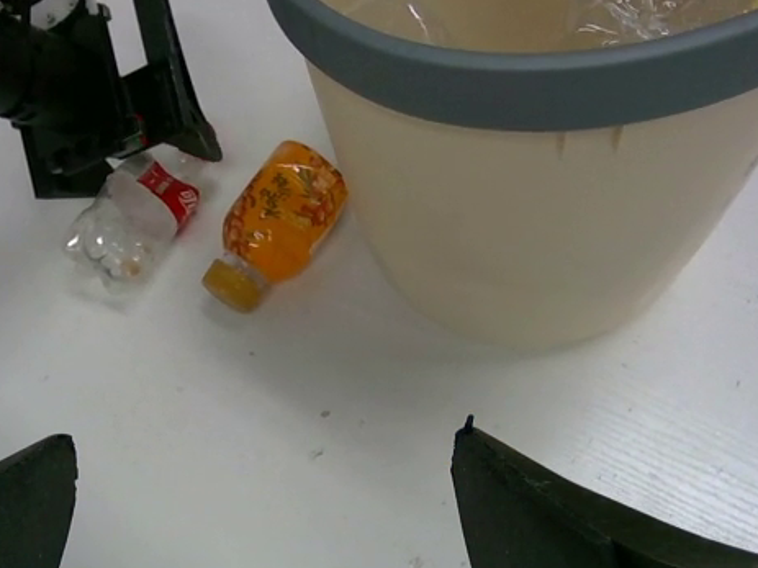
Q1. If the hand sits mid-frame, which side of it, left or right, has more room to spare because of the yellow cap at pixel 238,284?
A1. right

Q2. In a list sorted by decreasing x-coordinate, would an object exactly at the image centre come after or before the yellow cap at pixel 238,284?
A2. before

